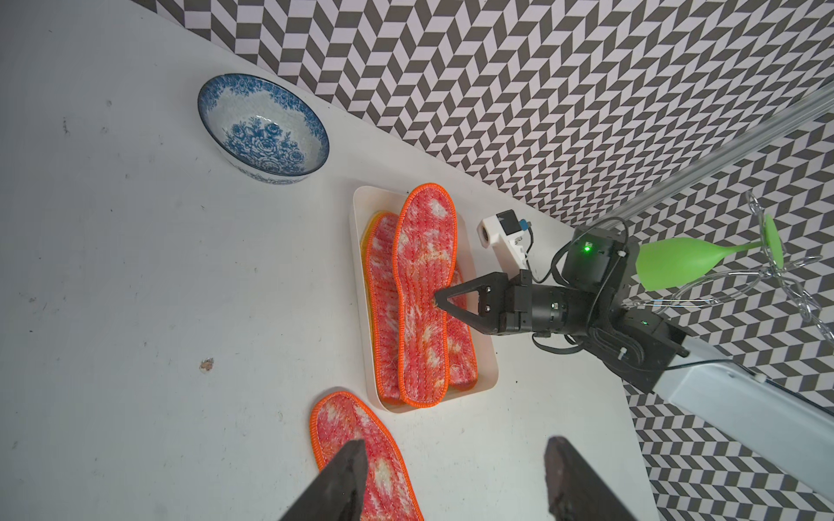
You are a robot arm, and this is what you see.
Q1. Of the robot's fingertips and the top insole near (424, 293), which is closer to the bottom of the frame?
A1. the robot's fingertips

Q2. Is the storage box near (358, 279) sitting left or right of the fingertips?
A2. left

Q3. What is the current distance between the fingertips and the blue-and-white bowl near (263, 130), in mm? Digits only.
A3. 416

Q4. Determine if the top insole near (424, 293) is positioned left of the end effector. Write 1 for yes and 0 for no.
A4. 1

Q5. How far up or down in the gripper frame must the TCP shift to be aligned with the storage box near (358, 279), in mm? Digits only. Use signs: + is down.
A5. 89

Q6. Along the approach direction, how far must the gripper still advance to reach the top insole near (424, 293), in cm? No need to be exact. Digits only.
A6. 25

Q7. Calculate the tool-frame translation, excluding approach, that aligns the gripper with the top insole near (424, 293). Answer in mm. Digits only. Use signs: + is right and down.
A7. [-15, 97]

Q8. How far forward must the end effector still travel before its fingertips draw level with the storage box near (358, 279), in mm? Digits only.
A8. 273

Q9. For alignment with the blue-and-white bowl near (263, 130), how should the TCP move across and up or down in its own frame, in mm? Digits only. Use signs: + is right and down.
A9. [-220, -74]

